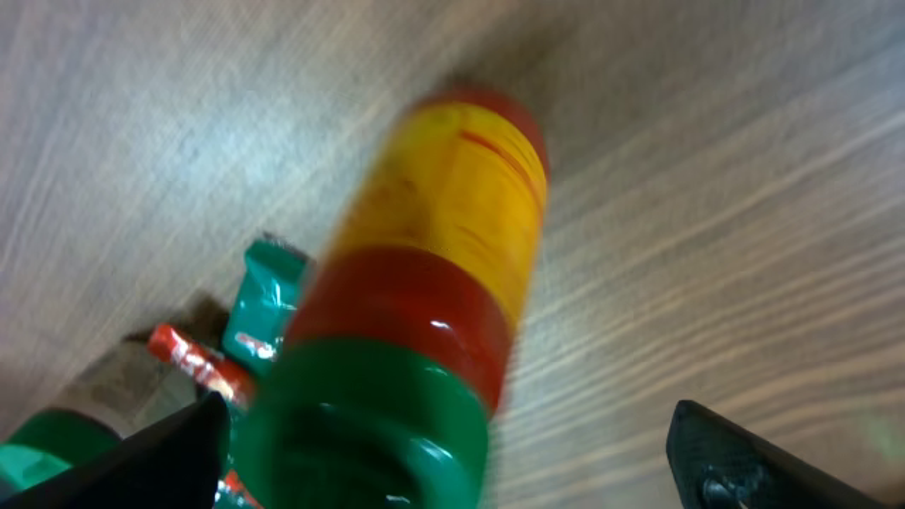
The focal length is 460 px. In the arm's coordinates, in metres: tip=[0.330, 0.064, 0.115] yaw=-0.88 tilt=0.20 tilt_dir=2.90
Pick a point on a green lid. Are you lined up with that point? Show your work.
Green lid: at (362, 430)
Going straight down, the gripper lands at: (447, 421)
Error right in the picture ≈ -0.013 m
Error up in the picture ≈ 0.011 m
Picture right, in the arm's axes = (cos(yaw), sin(yaw)) = (cos(-0.88), sin(-0.88)) = (0.637, -0.771)
Picture up, in the arm's axes = (-sin(yaw), cos(yaw)) = (0.771, 0.637)
Move = error right × picture right + error up × picture up = -0.013 × (0.637, -0.771) + 0.011 × (0.771, 0.637) = (0.000, 0.017) m
New position = tip + move = (0.330, 0.064) + (0.000, 0.017) = (0.330, 0.081) m
Length of the move = √(0.000² + 0.017²) = 0.017 m
Lined up (within 0.02 m)? 0.017 < 0.02, so yes
